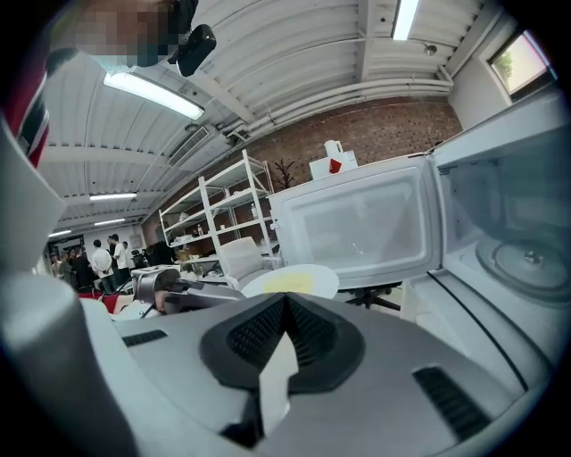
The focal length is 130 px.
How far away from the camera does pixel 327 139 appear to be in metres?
1.714

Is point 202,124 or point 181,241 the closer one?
point 202,124

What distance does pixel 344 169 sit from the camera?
1.220 meters

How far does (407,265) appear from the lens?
0.648 feet

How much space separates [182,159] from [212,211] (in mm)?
1174

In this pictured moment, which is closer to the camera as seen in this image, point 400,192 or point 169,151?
point 400,192

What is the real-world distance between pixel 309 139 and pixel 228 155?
4.904 feet

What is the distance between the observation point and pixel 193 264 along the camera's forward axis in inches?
98.71

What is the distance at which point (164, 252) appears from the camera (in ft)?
7.723

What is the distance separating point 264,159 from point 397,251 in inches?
88.95

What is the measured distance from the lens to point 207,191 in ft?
7.194

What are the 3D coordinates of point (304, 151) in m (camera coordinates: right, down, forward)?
(0.313, -1.090, 1.855)

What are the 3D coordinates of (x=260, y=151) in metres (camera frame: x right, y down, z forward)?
(-0.396, -1.236, 2.101)

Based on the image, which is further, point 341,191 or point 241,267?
point 241,267

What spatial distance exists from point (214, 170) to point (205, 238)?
57.24 inches

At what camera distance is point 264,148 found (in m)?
2.068

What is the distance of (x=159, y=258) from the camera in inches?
86.77
